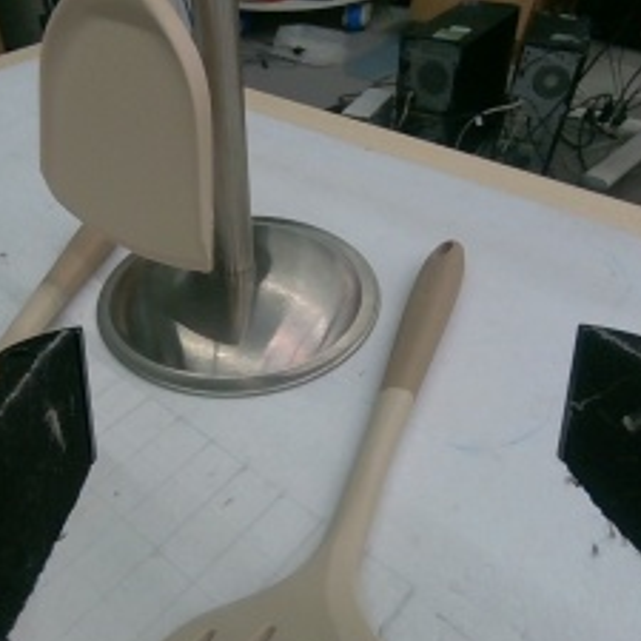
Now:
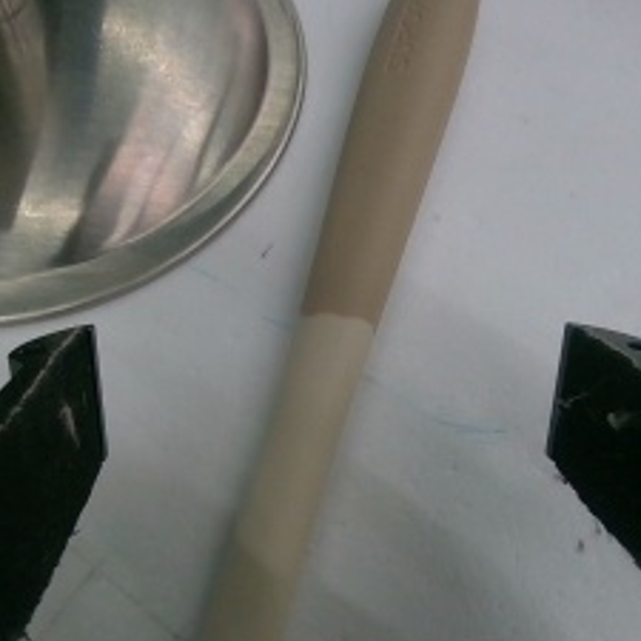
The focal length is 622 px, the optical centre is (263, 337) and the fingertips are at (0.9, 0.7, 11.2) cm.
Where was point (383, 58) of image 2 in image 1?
[417, 293]
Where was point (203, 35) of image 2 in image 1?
[327, 283]
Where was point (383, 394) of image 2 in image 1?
[421, 433]
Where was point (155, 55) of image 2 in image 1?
[302, 292]
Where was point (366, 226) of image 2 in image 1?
[409, 355]
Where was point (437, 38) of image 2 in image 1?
[442, 283]
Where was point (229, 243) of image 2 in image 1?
[344, 369]
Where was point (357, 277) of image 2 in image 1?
[405, 375]
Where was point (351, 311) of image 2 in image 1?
[402, 387]
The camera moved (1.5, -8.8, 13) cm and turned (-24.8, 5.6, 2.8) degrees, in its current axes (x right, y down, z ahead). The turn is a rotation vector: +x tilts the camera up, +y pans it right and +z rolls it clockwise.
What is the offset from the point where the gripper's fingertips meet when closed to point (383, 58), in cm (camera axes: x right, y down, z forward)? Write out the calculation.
Same point in image 1: (417, 293)
Lens distortion: small
Without the rotation = (417, 293) rotated by (24.8, -5.6, -2.8) degrees = (360, -9)
Parallax in y = -9 - 58 = -67 px
Pixels from centre = -9 - 337 = -346 px
Depth = (focal length × move down - pixels from centre × move ahead) / parallax = (622 × (-8.8) - (-346) × 13) / (-67) = (-5473.6 - (-4498)) / (-67) = -975.6 / (-67) = 14.6 cm
Right of the camera = (x - centre x) × depth / focal length = (383 - 263) × 14.6 / 622 = 2.8 cm
Down from the camera = (y - centre y) × depth / focal length = (58 - 337) × 14.6 / 622 = -6.5 cm
From the fingertips = (right, down, depth) - fingertips = (2.8, -6.5, 14.6) - (0.9, 0.7, 11.2) = (1.9, -7.2, 3.4) cm
Would the fingertips close on that exact spot? no
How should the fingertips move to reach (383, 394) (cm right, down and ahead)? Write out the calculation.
Same point in image 1: (421, 433)
Lens distortion: small
Without the rotation = (421, 433) rotated by (24.8, -5.6, -2.8) degrees = (358, 152)
Parallax in y = 152 - 394 = -242 px
Pixels from centre = 152 - 337 = -185 px
Depth = (focal length × move down - pixels from centre × move ahead) / parallax = (622 × (-8.8) - (-185) × 13) / (-242) = (-5473.6 - (-2405)) / (-242) = -3068.6 / (-242) = 12.7 cm
Right of the camera = (x - centre x) × depth / focal length = (383 - 263) × 12.7 / 622 = 2.5 cm
Down from the camera = (y - centre y) × depth / focal length = (394 - 337) × 12.7 / 622 = 1.2 cm
From the fingertips = (right, down, depth) - fingertips = (2.5, 1.2, 12.7) - (0.9, 0.7, 11.2) = (1.6, 0.5, 1.5) cm
Would the fingertips close on that exact spot? maybe
